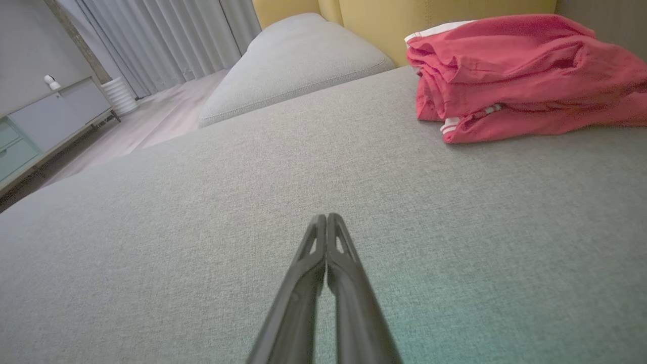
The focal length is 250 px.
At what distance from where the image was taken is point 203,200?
243 mm

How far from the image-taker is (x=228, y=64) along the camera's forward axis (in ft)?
11.137

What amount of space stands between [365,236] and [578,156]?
17.0 cm

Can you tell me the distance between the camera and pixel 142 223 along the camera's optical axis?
24.4cm

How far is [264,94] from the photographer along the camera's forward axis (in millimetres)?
636

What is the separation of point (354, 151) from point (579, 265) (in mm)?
176

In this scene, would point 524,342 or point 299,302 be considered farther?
point 524,342

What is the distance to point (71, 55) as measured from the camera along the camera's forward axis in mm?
2470

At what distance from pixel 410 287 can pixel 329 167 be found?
12.8cm

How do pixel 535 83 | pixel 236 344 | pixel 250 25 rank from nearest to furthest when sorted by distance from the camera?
pixel 236 344 → pixel 535 83 → pixel 250 25

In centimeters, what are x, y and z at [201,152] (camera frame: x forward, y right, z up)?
(32.8, -16.1, 6.6)

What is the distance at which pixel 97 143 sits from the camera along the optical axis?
2228mm

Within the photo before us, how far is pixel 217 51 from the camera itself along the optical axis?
10.816 ft

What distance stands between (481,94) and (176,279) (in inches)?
10.82

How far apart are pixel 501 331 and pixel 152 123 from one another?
2767 mm

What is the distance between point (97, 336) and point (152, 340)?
0.052m

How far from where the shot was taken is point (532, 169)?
17.9cm

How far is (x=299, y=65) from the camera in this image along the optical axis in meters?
0.676

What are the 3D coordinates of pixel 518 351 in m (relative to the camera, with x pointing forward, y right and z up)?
(0.117, 0.095, -0.073)

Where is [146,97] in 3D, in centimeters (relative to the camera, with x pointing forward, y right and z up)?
(336.1, -244.5, 144.5)

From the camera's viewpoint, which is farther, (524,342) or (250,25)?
(250,25)

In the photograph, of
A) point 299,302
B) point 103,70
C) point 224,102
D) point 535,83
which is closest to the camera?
point 299,302

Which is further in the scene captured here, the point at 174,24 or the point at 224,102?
the point at 174,24
